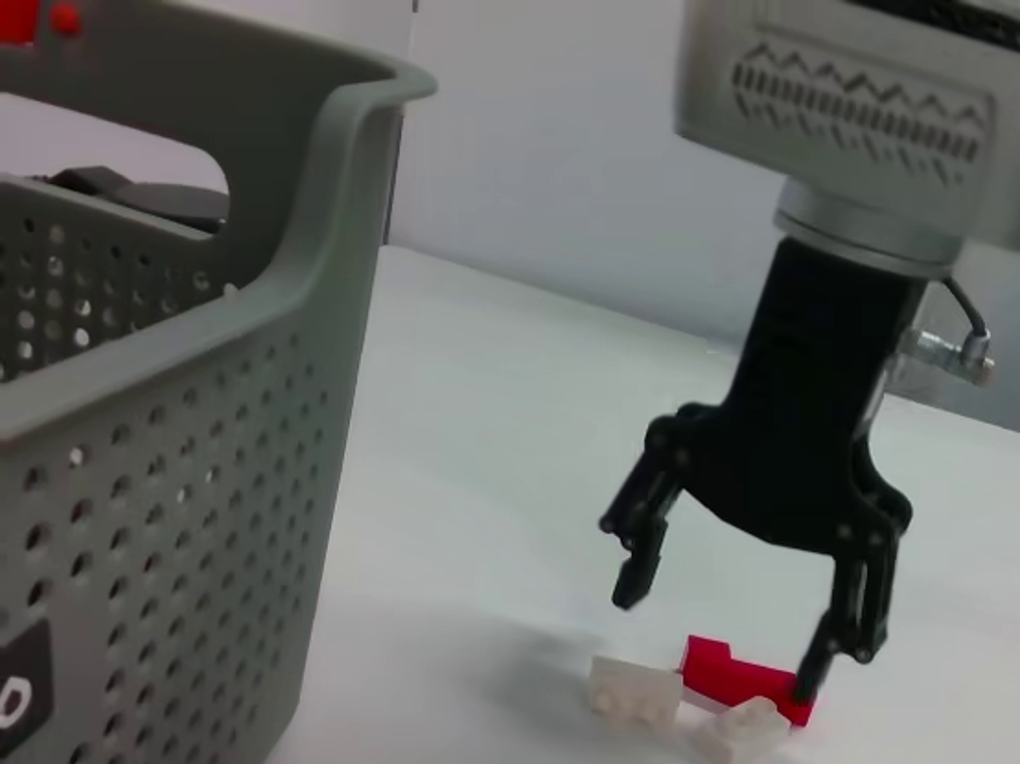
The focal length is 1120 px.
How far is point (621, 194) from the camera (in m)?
0.80
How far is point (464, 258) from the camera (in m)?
0.84
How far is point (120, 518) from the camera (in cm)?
19.6
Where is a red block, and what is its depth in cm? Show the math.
Location: (737, 672)
Edges: (685, 657), (810, 712)
Size in the image = √((810 − 685)² + (712 − 657)²) = 137 px
Real size ≈ 4.7 cm
Depth = focal length × real size ÷ size in the image = 1120 × 4.7 ÷ 137 = 38.4 cm
